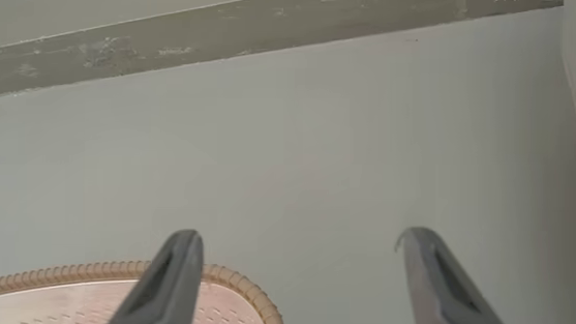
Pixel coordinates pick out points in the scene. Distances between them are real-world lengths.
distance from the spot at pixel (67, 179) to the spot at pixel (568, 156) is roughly 517 millimeters
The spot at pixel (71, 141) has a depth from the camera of 621 millimeters.
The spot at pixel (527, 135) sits 446 millimeters from the camera.
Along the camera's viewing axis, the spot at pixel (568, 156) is 423 millimeters out.
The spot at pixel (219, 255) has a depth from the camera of 463 millimeters.
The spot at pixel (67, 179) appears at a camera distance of 585 millimeters.
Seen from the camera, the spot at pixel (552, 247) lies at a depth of 382 millimeters.
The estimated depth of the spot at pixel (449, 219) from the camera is 420 millimeters.
